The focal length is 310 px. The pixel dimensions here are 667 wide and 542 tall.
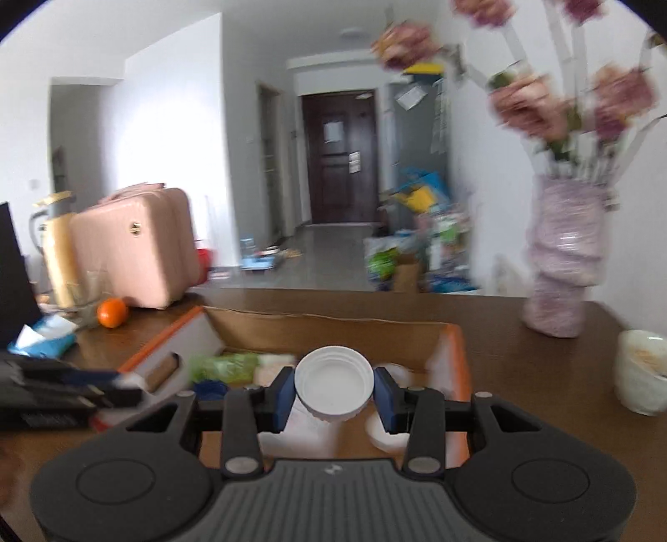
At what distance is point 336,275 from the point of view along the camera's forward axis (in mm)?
2892

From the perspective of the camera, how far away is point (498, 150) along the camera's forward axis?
1.20 m

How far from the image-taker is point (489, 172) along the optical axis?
1.39m

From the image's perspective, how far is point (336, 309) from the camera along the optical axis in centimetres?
52.6

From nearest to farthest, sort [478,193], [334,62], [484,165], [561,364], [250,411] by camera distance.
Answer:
[250,411], [561,364], [484,165], [478,193], [334,62]

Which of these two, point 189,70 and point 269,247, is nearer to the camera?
point 189,70

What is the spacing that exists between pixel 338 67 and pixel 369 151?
146.0 cm

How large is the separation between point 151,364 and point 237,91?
123.32 inches

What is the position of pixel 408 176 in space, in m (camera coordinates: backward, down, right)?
(-2.564, -1.114, 0.657)

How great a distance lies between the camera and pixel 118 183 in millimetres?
2732

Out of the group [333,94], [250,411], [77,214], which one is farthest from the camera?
[333,94]

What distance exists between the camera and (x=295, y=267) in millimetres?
3175

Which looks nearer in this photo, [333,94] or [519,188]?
[519,188]

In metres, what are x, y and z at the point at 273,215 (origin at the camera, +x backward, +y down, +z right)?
(-3.922, -1.129, -0.815)

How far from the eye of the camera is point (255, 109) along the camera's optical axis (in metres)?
2.88

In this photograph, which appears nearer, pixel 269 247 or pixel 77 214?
pixel 77 214

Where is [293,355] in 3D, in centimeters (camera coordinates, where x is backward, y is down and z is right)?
(-37.9, 6.7, -5.2)

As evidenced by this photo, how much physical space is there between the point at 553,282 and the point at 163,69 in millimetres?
3546

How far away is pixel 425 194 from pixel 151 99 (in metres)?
2.89

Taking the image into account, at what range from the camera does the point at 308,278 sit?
2.87 meters

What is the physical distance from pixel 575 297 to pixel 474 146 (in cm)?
165.3

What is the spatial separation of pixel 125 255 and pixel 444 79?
2923 mm

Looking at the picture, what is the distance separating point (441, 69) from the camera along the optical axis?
222.5cm
